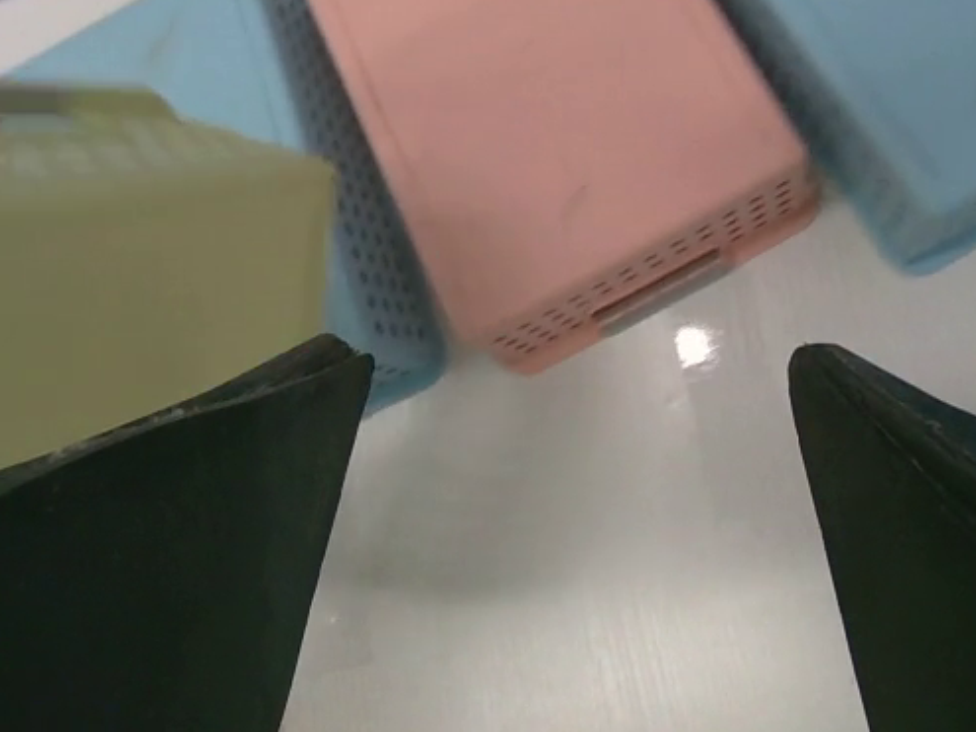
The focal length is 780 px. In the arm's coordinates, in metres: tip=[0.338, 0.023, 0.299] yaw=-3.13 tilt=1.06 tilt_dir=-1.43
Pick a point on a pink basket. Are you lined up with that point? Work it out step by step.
Pink basket: pixel (586, 150)
Where the gripper would land, going straight down: (712, 387)
Gap right in the picture ~ -0.051 m
Gap up in the picture ~ 0.111 m
Picture right, in the arm's axes = (cos(yaw), sin(yaw)) = (cos(-3.13), sin(-3.13)) = (-1.000, -0.012)
Picture up, in the arm's axes = (-sin(yaw), cos(yaw)) = (0.012, -1.000)
Move = gap right * picture right + gap up * picture up = -0.051 * (-1.000, -0.012) + 0.111 * (0.012, -1.000) = (0.052, -0.110) m
Target = tip + move = (0.338, 0.023) + (0.052, -0.110) = (0.390, -0.087) m
Distance to move = sqrt(0.052**2 + (-0.110)**2) = 0.122 m
Lined up (within 0.02 m)? 0.122 >= 0.02, so no
